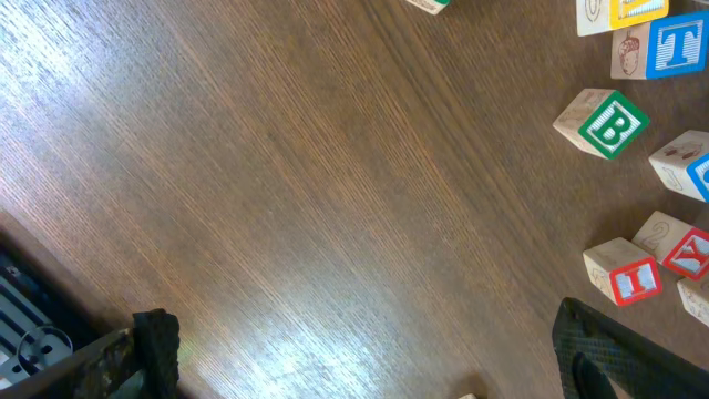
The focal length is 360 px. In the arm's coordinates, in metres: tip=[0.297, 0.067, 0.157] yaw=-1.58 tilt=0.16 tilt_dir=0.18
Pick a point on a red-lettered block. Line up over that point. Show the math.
Red-lettered block: at (672, 239)
Where the gripper would land: (361, 176)
Gap right in the picture: about 0.208 m
Gap up in the picture: about -0.032 m
Picture right, in the arm's axes = (cos(yaw), sin(yaw)) = (cos(-1.58), sin(-1.58)) = (-0.009, -1.000)
Picture up, in the arm's axes = (-sin(yaw), cos(yaw)) = (1.000, -0.009)
Move = gap right * picture right + gap up * picture up = 0.208 * (-0.009, -1.000) + (-0.032) * (1.000, -0.009) = (-0.034, -0.208) m
Goal = tip + move = (0.297, 0.067) + (-0.034, -0.208) = (0.263, -0.141) m
Length of the move = sqrt((-0.034)^2 + (-0.208)^2) = 0.211 m
Lined up before moving (within 0.02 m)? 0.211 >= 0.02, so no
